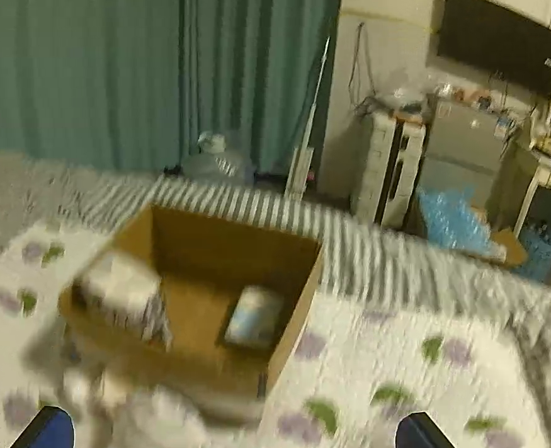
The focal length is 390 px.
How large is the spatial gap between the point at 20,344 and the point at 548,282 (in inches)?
97.07

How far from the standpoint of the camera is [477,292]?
0.547m

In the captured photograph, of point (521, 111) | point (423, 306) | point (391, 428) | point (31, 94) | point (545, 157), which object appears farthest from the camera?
point (521, 111)

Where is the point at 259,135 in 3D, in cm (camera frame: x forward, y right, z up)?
(239.7, -9.0, 55.5)

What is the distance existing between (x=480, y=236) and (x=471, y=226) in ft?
0.190

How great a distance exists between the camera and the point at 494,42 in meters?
1.726

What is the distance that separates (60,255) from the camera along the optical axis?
20.30 inches

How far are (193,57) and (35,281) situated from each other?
2.052 metres

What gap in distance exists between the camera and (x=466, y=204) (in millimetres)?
1530

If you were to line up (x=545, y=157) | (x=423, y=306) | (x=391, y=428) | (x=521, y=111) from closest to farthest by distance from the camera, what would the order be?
1. (x=391, y=428)
2. (x=423, y=306)
3. (x=545, y=157)
4. (x=521, y=111)

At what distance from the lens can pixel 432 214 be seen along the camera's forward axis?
1.589 meters

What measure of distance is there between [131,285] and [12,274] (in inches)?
11.28

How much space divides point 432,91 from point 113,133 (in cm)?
158.9

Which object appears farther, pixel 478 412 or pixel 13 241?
pixel 13 241

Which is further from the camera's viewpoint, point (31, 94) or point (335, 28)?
point (335, 28)

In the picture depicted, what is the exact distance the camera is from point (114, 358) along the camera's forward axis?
333 millimetres

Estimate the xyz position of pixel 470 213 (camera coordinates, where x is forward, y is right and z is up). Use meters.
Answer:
(1.509, 0.828, 0.077)

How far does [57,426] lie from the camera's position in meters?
0.083

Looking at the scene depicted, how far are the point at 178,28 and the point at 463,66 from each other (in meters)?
1.630

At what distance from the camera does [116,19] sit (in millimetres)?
1528

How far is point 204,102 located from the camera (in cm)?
235.4

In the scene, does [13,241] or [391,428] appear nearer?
[391,428]

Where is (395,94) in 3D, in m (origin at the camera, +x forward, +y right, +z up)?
(1.789, 0.591, 0.656)
